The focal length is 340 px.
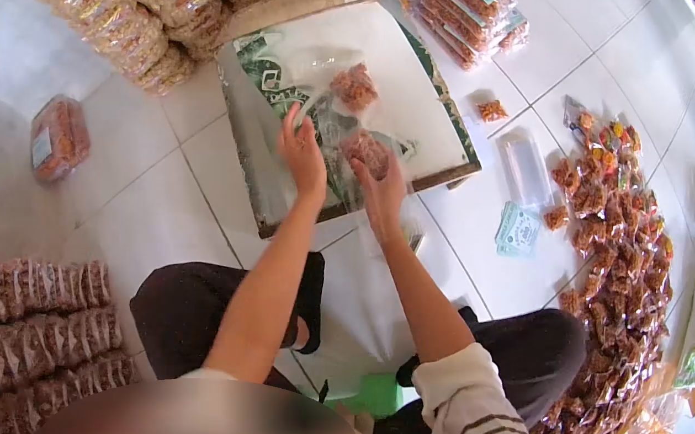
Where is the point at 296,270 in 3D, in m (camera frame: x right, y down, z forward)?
(-0.058, 0.062, 0.386)

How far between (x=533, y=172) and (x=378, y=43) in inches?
17.98

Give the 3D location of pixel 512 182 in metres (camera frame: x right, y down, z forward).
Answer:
(0.382, -0.073, 0.710)

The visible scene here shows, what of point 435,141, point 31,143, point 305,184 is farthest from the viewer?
point 31,143

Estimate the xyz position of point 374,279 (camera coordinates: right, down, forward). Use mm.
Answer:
(58, 129, 696)

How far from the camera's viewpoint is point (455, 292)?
2.246 feet

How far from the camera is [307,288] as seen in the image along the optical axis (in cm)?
61.6

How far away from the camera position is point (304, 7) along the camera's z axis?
560mm

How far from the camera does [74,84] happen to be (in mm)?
745

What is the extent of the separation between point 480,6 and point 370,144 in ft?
1.285

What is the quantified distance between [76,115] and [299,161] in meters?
0.856

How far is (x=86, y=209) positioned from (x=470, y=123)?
103.6 centimetres

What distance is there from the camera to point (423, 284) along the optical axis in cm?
39.3

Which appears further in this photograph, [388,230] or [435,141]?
[435,141]

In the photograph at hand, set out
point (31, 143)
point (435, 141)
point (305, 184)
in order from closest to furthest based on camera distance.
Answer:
point (305, 184) → point (435, 141) → point (31, 143)

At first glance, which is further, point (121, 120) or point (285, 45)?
point (121, 120)

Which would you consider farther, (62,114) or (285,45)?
(62,114)

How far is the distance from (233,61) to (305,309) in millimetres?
490

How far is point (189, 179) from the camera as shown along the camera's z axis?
74.1 centimetres

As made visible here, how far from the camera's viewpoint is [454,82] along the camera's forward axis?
0.788 metres

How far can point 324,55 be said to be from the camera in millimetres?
565

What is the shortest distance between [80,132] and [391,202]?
2.981ft

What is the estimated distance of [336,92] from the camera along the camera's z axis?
0.552 m
